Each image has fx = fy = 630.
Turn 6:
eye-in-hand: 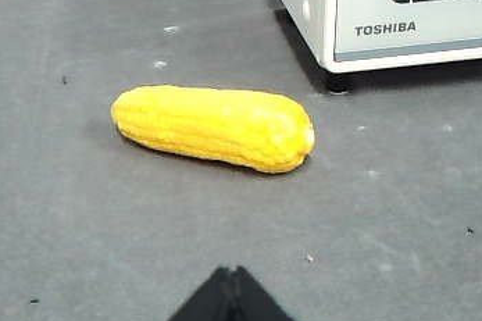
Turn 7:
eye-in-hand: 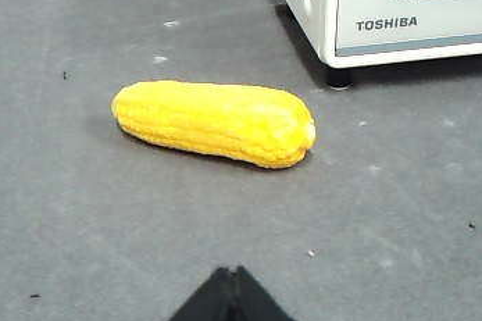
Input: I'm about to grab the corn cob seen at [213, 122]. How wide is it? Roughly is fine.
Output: roughly 4 cm
